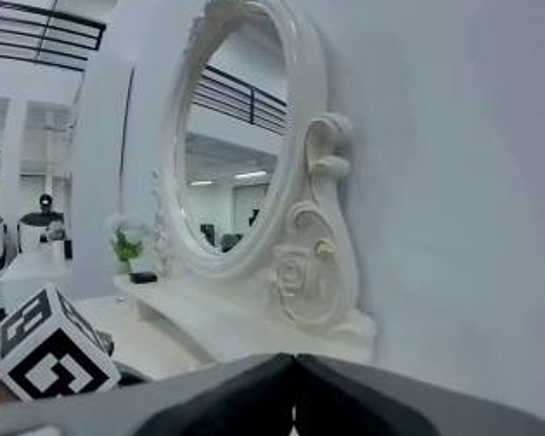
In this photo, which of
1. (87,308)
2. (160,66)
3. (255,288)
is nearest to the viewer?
(255,288)

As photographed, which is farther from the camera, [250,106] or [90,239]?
[90,239]

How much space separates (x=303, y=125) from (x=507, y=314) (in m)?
0.378

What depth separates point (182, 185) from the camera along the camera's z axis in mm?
739

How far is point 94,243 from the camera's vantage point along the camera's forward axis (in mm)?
1227

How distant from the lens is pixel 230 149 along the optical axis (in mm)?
616

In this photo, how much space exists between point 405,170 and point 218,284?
42.1 centimetres

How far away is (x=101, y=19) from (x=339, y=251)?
4.182 metres

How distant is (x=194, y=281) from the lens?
613 mm

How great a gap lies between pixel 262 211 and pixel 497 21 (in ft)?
1.490

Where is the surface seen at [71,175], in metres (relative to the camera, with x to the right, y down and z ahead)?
(-1.020, -0.218, 1.160)

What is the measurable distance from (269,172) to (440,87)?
0.328 meters

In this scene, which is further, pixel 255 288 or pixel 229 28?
pixel 229 28

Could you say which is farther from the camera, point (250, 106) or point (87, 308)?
point (87, 308)

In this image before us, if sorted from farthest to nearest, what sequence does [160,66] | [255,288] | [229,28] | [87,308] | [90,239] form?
[90,239] > [160,66] > [87,308] > [229,28] > [255,288]

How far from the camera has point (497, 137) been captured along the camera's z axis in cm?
24.2

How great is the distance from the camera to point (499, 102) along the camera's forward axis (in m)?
0.237

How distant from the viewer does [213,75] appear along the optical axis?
679mm

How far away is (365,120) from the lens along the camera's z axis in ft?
1.203

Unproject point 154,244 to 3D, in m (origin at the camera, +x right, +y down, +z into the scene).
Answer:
(-0.362, 0.081, 0.771)

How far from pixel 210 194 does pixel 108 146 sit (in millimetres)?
997

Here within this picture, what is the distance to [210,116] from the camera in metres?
0.685

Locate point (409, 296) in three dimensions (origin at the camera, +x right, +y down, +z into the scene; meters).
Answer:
(0.184, 0.107, 0.316)
